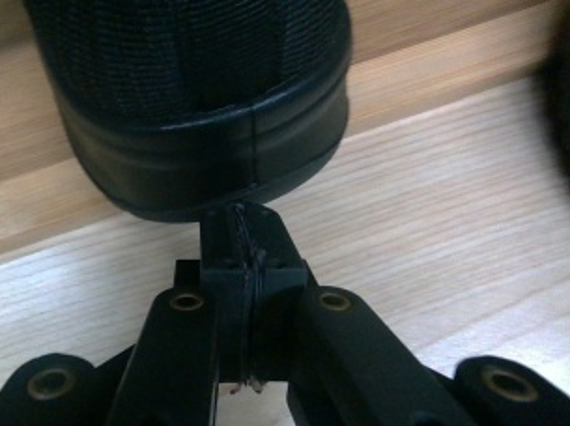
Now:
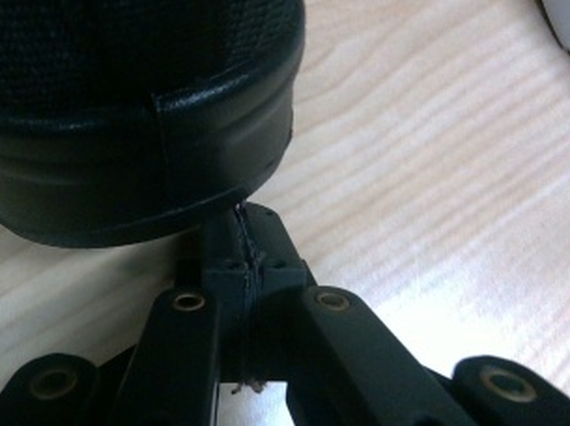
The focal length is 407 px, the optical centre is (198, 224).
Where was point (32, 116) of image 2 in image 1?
moved
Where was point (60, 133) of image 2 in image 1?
moved
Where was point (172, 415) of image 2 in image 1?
on the gripper
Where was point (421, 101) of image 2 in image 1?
out of view
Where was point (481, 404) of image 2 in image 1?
on the gripper
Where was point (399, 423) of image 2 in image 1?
on the gripper
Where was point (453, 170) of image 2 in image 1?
out of view
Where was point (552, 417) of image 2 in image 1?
on the gripper
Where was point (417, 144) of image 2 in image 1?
out of view
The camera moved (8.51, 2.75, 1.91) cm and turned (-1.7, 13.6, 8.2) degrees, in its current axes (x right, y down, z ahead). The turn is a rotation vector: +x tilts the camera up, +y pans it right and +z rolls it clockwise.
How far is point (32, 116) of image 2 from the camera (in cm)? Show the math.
In image 1: it moved, so can't triangulate
Estimated depth ~ 5.7 cm
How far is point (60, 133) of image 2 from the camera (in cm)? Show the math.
In image 1: it moved, so can't triangulate
Estimated depth ~ 5.7 cm
